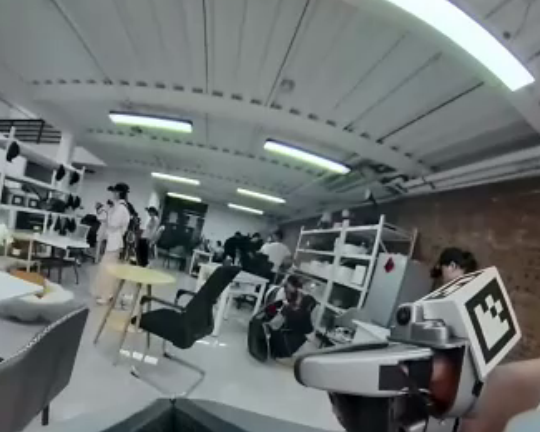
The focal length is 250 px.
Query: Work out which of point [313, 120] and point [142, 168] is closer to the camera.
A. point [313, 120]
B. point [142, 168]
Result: A
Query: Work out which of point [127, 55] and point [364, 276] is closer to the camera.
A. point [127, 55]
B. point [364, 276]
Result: A
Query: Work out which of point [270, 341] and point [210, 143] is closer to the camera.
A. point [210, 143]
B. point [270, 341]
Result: B
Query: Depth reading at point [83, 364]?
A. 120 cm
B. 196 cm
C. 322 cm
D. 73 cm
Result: A
